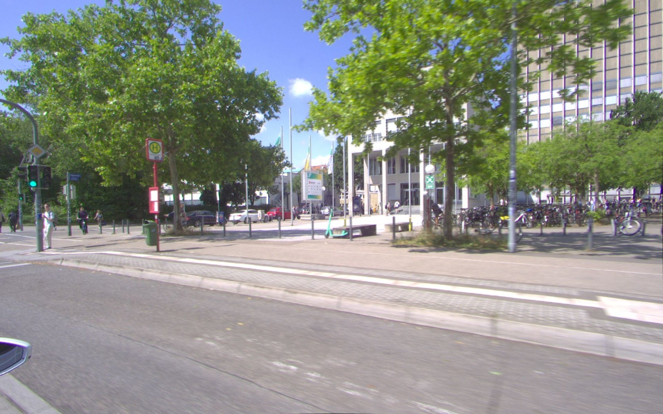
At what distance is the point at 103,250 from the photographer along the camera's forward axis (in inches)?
422

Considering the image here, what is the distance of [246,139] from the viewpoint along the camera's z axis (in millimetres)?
17439

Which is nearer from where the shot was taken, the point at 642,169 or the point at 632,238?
the point at 632,238

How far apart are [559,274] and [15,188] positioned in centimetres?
4840

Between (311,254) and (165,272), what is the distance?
11.3 ft

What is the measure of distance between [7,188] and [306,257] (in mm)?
44954

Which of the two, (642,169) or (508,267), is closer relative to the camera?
(508,267)

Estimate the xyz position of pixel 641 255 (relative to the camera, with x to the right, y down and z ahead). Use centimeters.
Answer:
(730, 95, 798)

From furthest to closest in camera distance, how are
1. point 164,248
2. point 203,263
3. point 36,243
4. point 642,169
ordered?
point 642,169
point 36,243
point 164,248
point 203,263

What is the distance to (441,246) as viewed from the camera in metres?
9.78

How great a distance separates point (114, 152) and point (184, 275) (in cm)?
1502

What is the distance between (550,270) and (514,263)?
786mm

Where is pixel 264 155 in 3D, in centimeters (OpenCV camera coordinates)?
(-387, -322, 1952)

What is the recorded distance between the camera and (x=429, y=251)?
883 centimetres

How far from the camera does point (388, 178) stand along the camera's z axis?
2110 inches

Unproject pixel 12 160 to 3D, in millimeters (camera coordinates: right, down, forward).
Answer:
(-37284, -5870, 39583)

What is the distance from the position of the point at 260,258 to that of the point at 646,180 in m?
31.3

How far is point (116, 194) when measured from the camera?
121 ft

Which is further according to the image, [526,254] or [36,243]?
[36,243]

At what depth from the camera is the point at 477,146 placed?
34.7 feet

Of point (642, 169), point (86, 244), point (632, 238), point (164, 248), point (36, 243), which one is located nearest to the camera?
point (164, 248)

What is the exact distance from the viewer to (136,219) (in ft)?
128

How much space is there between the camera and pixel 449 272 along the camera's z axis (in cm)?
627
